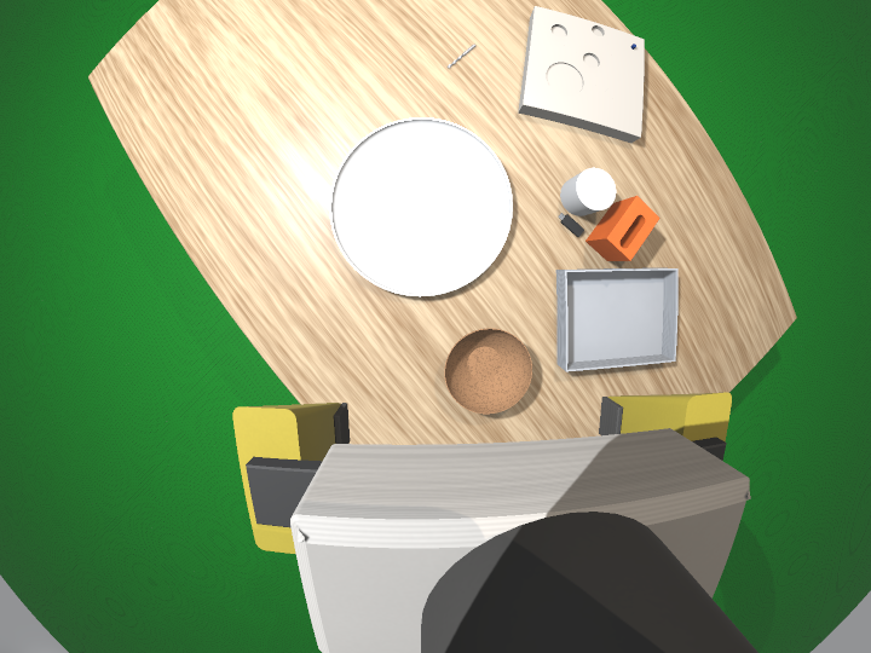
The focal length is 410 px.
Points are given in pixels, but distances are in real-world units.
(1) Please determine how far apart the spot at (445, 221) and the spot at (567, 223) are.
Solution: Approximately 16 cm.
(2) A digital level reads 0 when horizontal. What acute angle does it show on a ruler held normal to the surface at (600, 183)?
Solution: Approximately 90 degrees.
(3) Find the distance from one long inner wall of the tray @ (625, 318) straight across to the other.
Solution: Approximately 13 cm.
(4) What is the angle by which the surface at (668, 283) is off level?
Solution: Approximately 87 degrees.
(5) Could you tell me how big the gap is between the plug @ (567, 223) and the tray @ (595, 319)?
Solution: Approximately 4 cm.
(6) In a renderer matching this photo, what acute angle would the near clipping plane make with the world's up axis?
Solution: Approximately 81 degrees.
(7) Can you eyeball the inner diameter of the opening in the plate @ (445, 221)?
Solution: Approximately 23 cm.
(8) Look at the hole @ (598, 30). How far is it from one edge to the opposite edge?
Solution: Approximately 2 cm.
